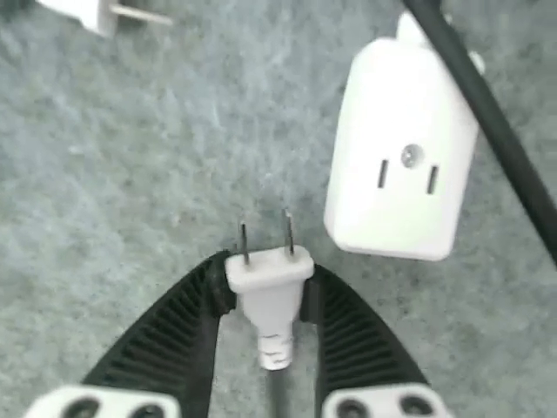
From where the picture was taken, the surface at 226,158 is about 11.0 cm away.
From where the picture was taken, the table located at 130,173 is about 11.0 cm away.
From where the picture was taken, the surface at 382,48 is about 8.8 cm away.
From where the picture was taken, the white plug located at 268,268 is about 10.4 cm away.
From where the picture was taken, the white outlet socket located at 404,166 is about 9.2 cm away.
